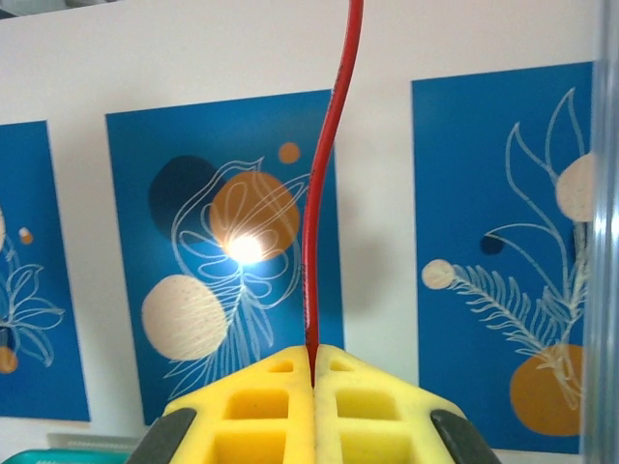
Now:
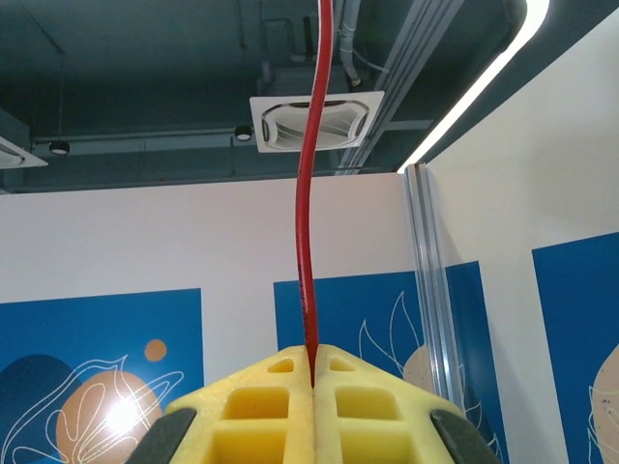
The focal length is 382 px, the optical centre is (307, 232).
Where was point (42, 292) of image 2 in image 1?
[182, 97]
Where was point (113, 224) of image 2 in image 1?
[240, 22]
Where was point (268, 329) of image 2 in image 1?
[403, 132]
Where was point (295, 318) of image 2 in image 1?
[434, 121]
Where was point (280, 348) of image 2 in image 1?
[415, 153]
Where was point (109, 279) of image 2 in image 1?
[241, 82]
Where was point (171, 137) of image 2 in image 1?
out of view
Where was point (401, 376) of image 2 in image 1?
[555, 187]
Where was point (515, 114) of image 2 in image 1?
out of view
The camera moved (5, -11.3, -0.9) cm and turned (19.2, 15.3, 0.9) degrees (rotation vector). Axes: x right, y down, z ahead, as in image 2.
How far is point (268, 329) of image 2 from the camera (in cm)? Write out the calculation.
In image 1: (403, 132)
Lens distortion: small
Without the rotation = (403, 132) rotated by (-19.2, -15.3, -0.9) degrees = (296, 263)
Disparity in y = 263 − 329 = -66 px
Pixels from centre = 263 − 232 = 31 px
Depth = (focal length × move down − pixels from centre × move ahead) / disparity = (382 × (-11.3) − 31 × (-0.9)) / (-66) = (-4316.6 − (-27.9)) / (-66) = -4288.7 / (-66) = 65.0 cm
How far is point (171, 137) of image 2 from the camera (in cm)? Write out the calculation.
In image 1: out of view, so can't triangulate
Estimated depth ≈ 335.8 cm
